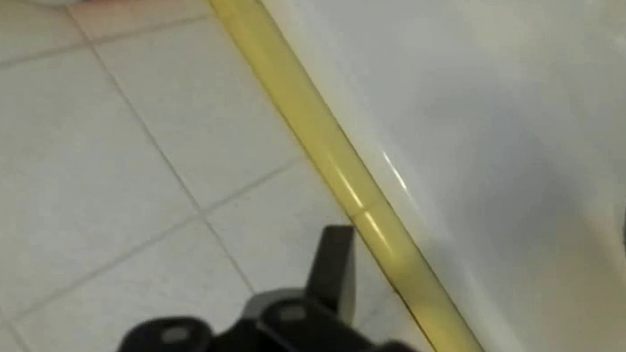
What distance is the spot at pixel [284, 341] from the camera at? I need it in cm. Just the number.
10.8
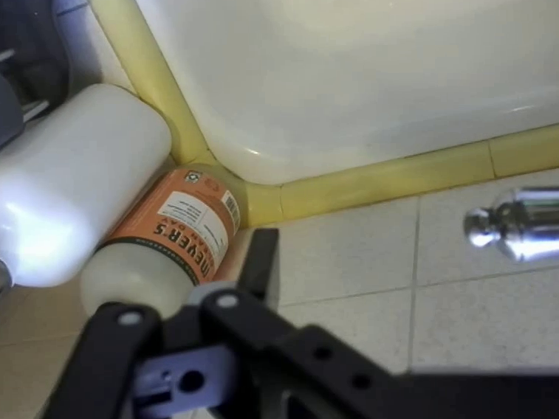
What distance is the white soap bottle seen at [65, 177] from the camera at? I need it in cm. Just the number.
29.1
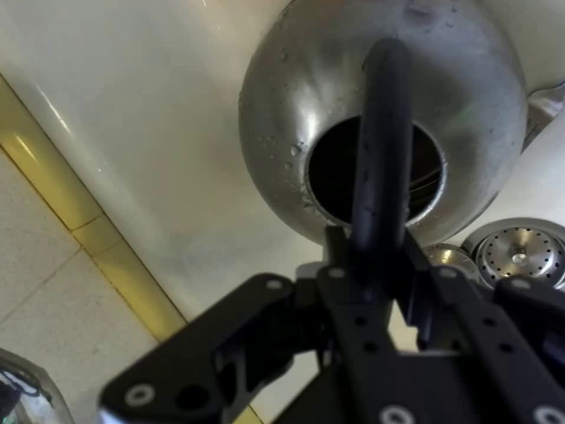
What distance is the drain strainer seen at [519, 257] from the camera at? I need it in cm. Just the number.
40.2
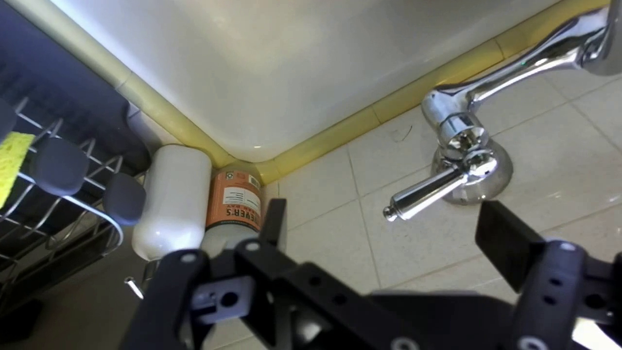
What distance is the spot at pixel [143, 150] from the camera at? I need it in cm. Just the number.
40.3
